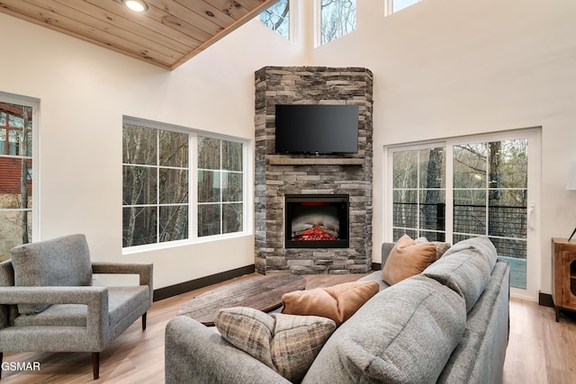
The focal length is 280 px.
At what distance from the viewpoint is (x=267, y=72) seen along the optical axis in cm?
402

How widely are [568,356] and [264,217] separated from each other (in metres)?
3.22

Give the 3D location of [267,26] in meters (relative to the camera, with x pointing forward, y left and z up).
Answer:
(4.46, 0.32, 2.62)

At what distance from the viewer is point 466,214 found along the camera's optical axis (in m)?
3.54

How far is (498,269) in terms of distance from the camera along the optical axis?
1735mm

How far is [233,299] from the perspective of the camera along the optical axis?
2.07 m

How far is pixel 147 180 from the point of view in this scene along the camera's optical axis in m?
3.19

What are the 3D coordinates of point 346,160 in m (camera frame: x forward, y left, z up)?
(3.99, -0.83, 0.45)

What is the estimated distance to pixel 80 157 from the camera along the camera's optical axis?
2.60 metres

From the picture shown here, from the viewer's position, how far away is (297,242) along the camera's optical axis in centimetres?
407

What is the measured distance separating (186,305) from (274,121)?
2797 mm

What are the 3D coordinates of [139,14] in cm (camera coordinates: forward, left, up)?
(218, 114, 137)

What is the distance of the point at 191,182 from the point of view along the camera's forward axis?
3.57 metres

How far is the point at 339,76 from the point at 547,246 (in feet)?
10.4

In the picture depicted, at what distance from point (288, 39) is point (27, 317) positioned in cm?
495

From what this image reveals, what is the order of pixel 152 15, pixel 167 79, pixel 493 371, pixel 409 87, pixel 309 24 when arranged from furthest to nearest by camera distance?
pixel 309 24, pixel 409 87, pixel 167 79, pixel 152 15, pixel 493 371

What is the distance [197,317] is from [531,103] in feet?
12.6

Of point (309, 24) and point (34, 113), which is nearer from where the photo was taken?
point (34, 113)

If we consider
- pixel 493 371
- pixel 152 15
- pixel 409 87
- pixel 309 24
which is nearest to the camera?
pixel 493 371

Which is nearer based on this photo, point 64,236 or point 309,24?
point 64,236

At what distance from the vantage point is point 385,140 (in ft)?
13.6

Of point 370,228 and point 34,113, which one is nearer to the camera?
point 34,113

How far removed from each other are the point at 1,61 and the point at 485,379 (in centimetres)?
356
